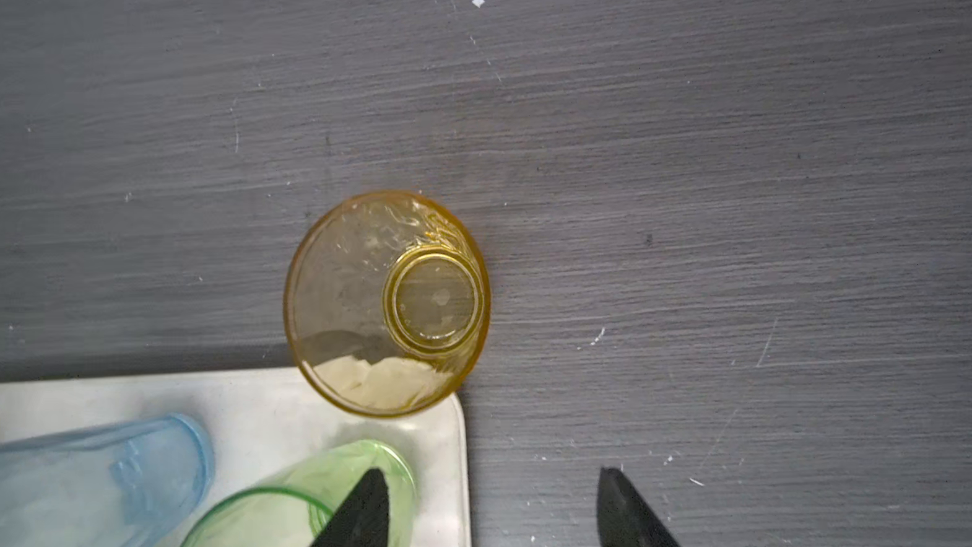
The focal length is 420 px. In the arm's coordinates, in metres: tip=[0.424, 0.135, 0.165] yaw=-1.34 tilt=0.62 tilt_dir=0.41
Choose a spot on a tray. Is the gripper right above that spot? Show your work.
Tray: pixel (270, 421)
Spot straight below the gripper: (537, 383)
Gap right in the image ~ -0.160 m
Gap up in the image ~ -0.024 m
Image right, in the arm's axes = (cos(yaw), sin(yaw)) = (cos(-1.34), sin(-1.34)) = (0.229, -0.973)
Image up, in the arm's axes = (-sin(yaw), cos(yaw)) = (0.973, 0.229)
Move = gap right * image right + gap up * image up = -0.160 * (0.229, -0.973) + (-0.024) * (0.973, 0.229) = (-0.060, 0.150) m
Target = tip + move = (0.424, 0.135) + (-0.060, 0.150) = (0.364, 0.285) m
Length of the move = sqrt((-0.060)**2 + 0.150**2) = 0.162 m
Lined up (within 0.02 m)? 0.162 >= 0.02, so no
